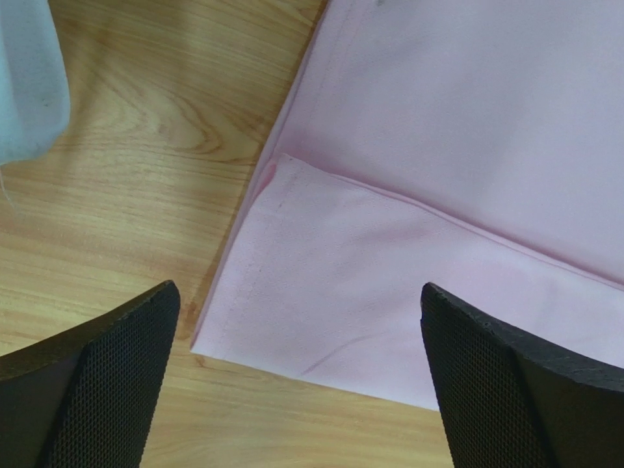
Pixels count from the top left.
What forward distance along the gripper's axis separates the fingertips from the pink cloth near (484, 164)? Tell me briefly. -> About 88 mm, forward only.
so is the pink cloth near (484, 164) left of the tool tip or what -> Nope.
